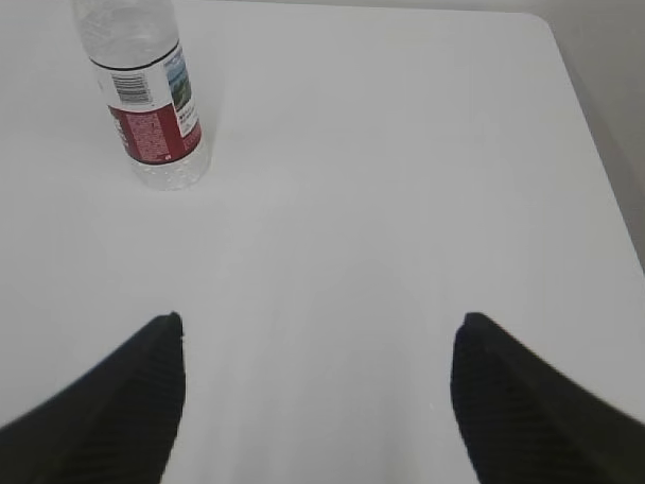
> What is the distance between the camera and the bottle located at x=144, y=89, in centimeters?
35 cm
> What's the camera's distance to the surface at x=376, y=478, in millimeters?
314 mm
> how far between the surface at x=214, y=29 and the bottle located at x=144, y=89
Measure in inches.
10 in
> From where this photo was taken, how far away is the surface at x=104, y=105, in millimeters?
498 mm
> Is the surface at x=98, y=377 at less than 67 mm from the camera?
Nope
